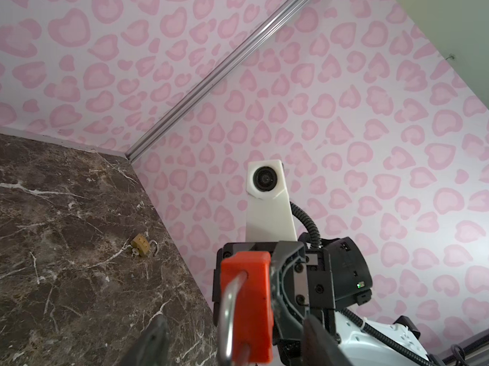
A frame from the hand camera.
Tell me the distance from the camera to the silver shackle at (225, 331).
1. 8.7 centimeters
2. 5.8 centimeters
1.
